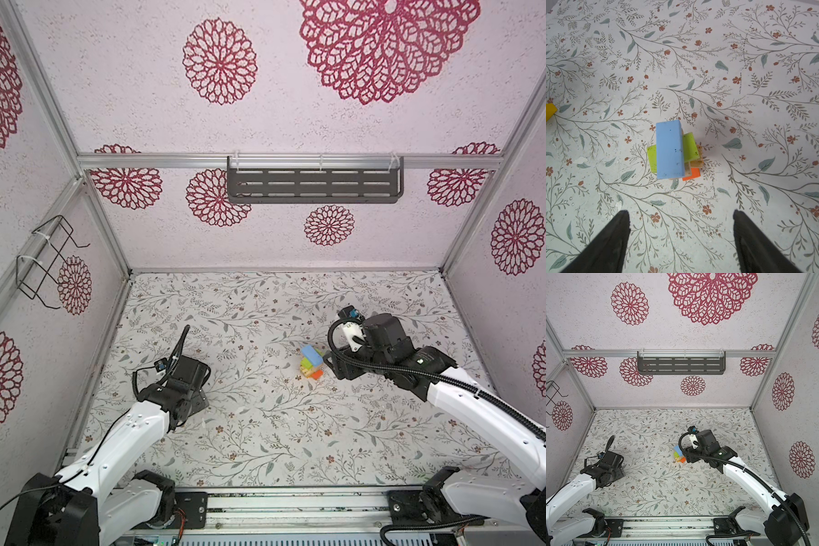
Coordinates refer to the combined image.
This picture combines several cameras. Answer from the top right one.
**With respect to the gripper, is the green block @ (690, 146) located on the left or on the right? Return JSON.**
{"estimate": "right"}

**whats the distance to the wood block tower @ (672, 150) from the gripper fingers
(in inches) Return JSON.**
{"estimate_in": 3.2}

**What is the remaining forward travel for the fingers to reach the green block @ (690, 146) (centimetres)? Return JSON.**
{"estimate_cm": 9.4}

